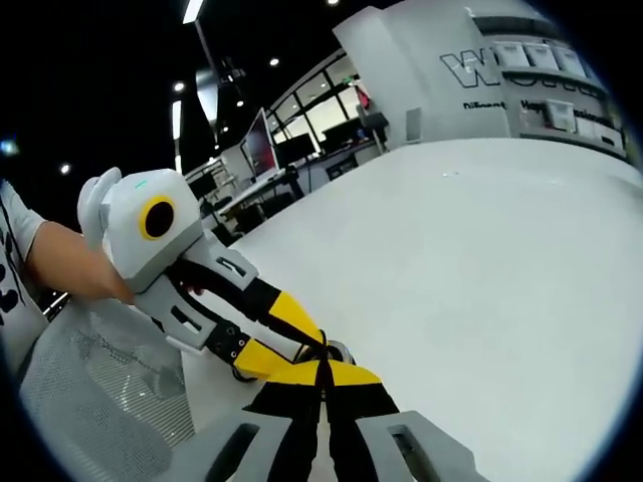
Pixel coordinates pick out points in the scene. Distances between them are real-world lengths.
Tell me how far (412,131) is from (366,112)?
0.657 m

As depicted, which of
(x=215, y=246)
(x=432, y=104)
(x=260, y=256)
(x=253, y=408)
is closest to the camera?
(x=253, y=408)

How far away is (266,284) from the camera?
14.2 centimetres

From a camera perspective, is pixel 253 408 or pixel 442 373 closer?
pixel 253 408

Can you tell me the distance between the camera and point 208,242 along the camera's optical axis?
14.9 centimetres

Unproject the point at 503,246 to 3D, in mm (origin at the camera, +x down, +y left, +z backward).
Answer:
(-8, -185, -162)

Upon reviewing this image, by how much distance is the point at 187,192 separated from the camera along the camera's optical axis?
11.4 cm

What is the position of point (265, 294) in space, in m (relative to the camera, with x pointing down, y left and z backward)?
(0.027, 0.039, -0.137)

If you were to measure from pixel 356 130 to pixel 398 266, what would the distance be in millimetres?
2716

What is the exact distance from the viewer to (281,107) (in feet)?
11.570

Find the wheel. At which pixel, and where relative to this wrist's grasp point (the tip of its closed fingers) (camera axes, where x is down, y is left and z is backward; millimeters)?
(338, 349), offset (2, -5, -7)

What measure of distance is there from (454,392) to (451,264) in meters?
0.124

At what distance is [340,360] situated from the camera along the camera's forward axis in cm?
12.7

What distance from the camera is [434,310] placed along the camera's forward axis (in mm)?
149

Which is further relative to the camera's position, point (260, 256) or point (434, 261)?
point (260, 256)

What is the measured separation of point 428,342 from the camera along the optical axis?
12.9cm

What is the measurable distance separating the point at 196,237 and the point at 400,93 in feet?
7.777

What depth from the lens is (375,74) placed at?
1656 mm
